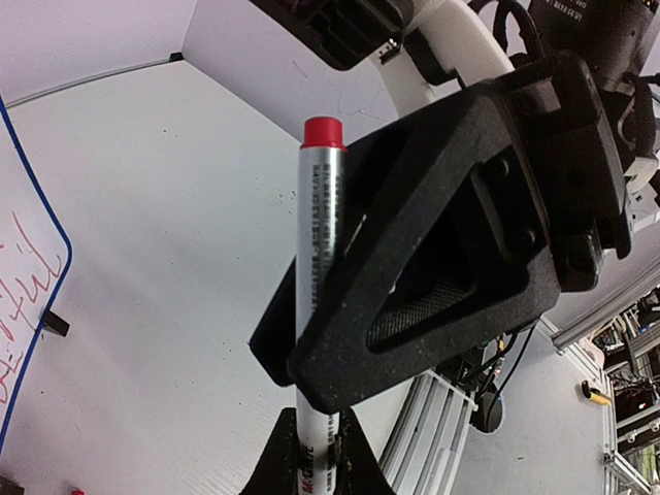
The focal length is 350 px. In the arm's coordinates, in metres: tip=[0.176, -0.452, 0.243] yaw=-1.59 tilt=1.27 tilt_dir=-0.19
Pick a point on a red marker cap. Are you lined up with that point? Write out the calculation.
Red marker cap: pixel (324, 133)
Going straight down, the gripper lands at: (322, 418)
Offset right in the picture ≈ -0.032 m
Offset up in the picture ≈ 0.035 m
Picture right, in the arm's axes = (cos(yaw), sin(yaw)) = (cos(-1.59), sin(-1.59)) = (-0.019, -1.000)
Picture up, in the arm's axes = (-sin(yaw), cos(yaw)) = (1.000, -0.019)
Move = offset right × picture right + offset up × picture up = -0.032 × (-0.019, -1.000) + 0.035 × (1.000, -0.019) = (0.036, 0.031) m
New position = tip + move = (0.176, -0.452) + (0.036, 0.031) = (0.212, -0.421) m
Distance to move = √(0.036² + 0.031²) = 0.048 m
Lined up (within 0.02 m)? 0.048 ≥ 0.02, so no
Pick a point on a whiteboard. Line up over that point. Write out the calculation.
Whiteboard: pixel (35, 246)
Going straight down, the gripper lands at: (322, 418)
Offset right in the picture ≈ -0.189 m
Offset up in the picture ≈ 0.132 m
Picture right, in the arm's axes = (cos(yaw), sin(yaw)) = (cos(-1.59), sin(-1.59)) = (-0.019, -1.000)
Picture up, in the arm's axes = (-sin(yaw), cos(yaw)) = (1.000, -0.019)
Move = offset right × picture right + offset up × picture up = -0.189 × (-0.019, -1.000) + 0.132 × (1.000, -0.019) = (0.136, 0.186) m
New position = tip + move = (0.176, -0.452) + (0.136, 0.186) = (0.312, -0.266) m
Distance to move = √(0.136² + 0.186²) = 0.230 m
Lined up before the move (within 0.02 m)? 0.230 ≥ 0.02, so no
